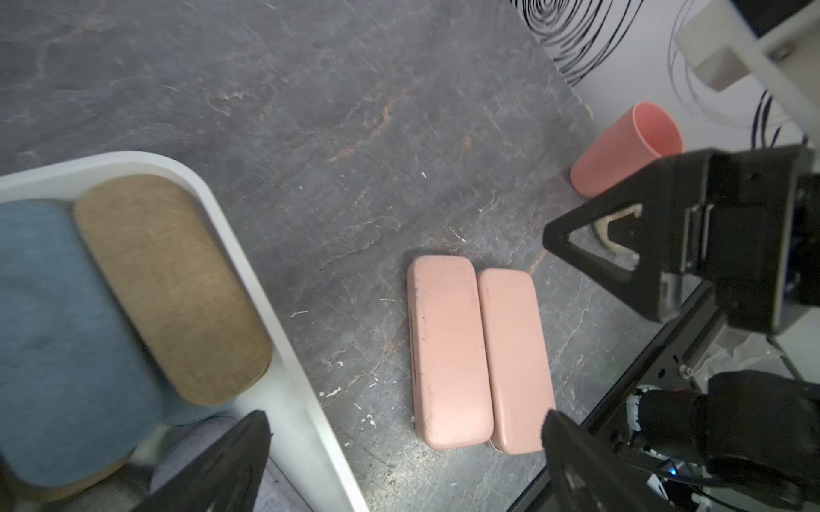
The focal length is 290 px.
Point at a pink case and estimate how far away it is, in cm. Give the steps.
Position in the image: (448, 356)
Edges: (411, 354), (484, 348)
Apparent size = sqrt((484 - 411)**2 + (354 - 348)**2) = 73 px
Actual size ~ 7.1 cm
Depth = focal length * actual size / apparent size = 290 * 7.1 / 73 = 28.2 cm
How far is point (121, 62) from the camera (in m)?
0.28
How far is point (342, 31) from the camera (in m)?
0.38
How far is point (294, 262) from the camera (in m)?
0.28
